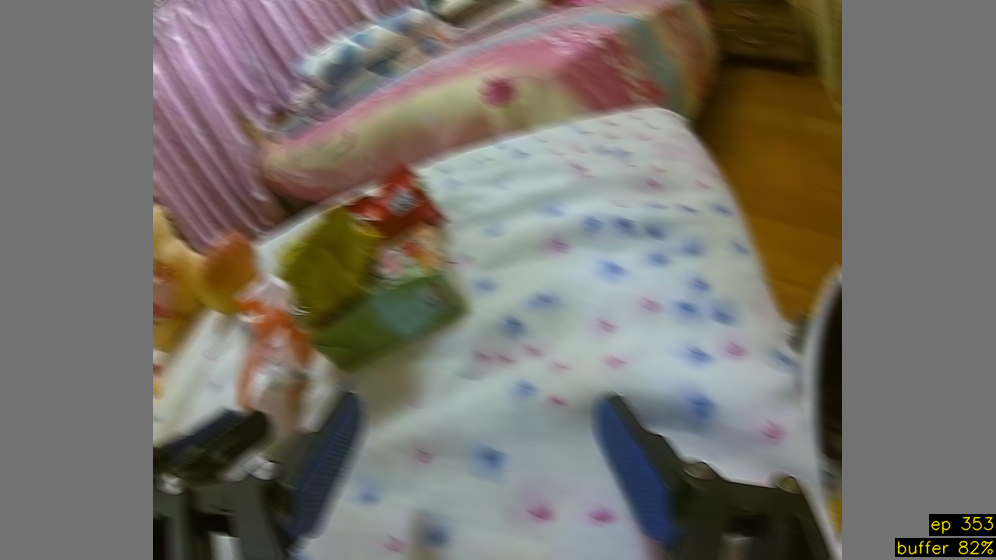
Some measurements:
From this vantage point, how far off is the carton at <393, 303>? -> 17.3 cm.
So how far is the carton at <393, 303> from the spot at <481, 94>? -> 50.3 cm.
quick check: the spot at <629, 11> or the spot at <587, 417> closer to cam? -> The spot at <587, 417>.
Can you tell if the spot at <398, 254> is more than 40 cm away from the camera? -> No.
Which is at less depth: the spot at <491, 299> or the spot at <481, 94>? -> The spot at <491, 299>.
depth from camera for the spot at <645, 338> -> 13.2 cm.
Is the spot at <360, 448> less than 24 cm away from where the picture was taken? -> Yes.
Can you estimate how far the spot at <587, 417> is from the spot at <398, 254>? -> 12.9 cm.
